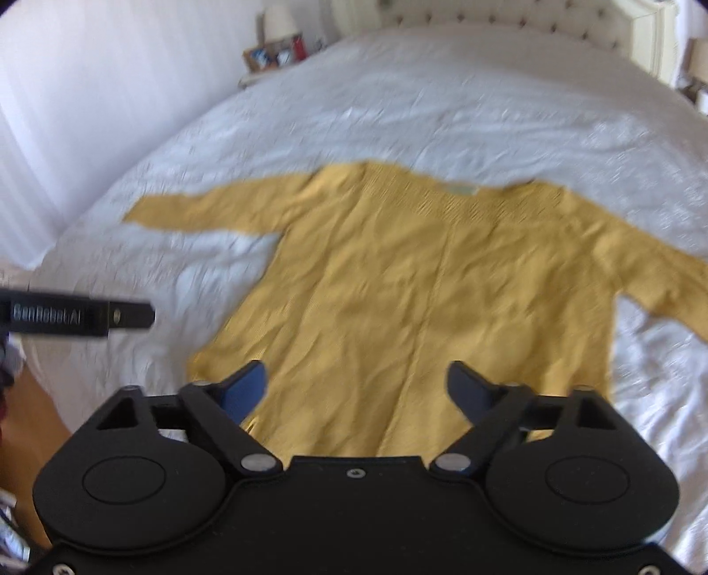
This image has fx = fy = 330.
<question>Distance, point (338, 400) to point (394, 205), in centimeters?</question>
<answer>They're about 25.0 cm apart.</answer>
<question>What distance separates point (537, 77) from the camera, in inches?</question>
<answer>I'd say 28.7 in.</answer>
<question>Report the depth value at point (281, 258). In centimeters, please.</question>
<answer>37.1 cm or so.</answer>
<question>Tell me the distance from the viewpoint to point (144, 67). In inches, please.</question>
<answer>Roughly 38.7 in from the viewpoint.</answer>
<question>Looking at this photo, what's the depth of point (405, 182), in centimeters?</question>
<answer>Roughly 42.8 cm from the viewpoint.</answer>
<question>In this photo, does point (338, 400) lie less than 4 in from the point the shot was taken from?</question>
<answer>No</answer>
